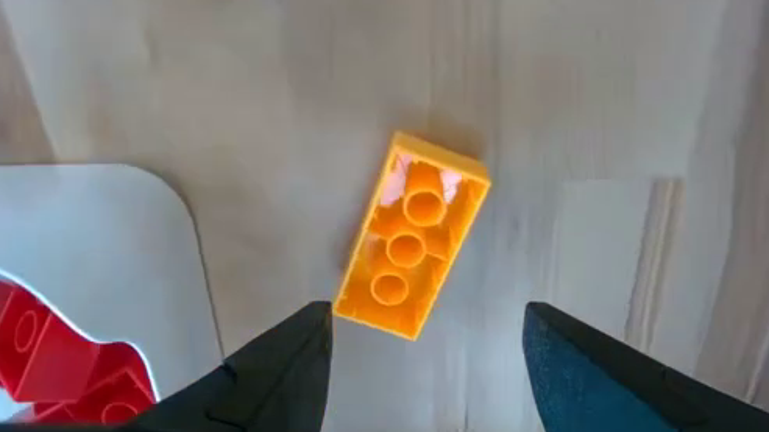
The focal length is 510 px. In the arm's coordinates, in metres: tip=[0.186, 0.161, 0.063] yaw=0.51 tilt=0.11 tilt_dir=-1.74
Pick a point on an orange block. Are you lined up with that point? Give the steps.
Orange block: pixel (411, 236)
Going straight down, the gripper lands at: (435, 227)
Offset right in the picture ≈ -0.009 m
Offset up in the picture ≈ -0.005 m
Picture right, in the arm's axes = (cos(yaw), sin(yaw)) = (cos(0.51), sin(0.51)) = (0.873, 0.488)
Picture up, in the arm's axes = (-sin(yaw), cos(yaw)) = (-0.488, 0.873)
Move = offset right * picture right + offset up * picture up = -0.009 * (0.873, 0.488) + (-0.005) * (-0.488, 0.873) = (-0.005, -0.009) m
New position = tip + move = (0.186, 0.161) + (-0.005, -0.009) = (0.181, 0.152) m
Length of the move = sqrt((-0.005)^2 + (-0.009)^2) = 0.010 m
Lined up (within 0.02 m)? 0.010 < 0.02, so yes
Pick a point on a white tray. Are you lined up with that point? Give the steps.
White tray: pixel (122, 203)
Going straight down, the gripper lands at: (435, 227)
Offset right in the picture ≈ -0.098 m
Offset up in the picture ≈ 0.009 m
Picture right, in the arm's axes = (cos(yaw), sin(yaw)) = (cos(0.51), sin(0.51)) = (0.873, 0.488)
Picture up, in the arm's axes = (-sin(yaw), cos(yaw)) = (-0.488, 0.873)
Move = offset right * picture right + offset up * picture up = -0.098 * (0.873, 0.488) + 0.009 * (-0.488, 0.873) = (-0.090, -0.040) m
New position = tip + move = (0.186, 0.161) + (-0.090, -0.040) = (0.096, 0.121) m
Length of the move = sqrt((-0.090)^2 + (-0.040)^2) = 0.098 m
Lined up (within 0.02 m)? 0.098 >= 0.02, so no
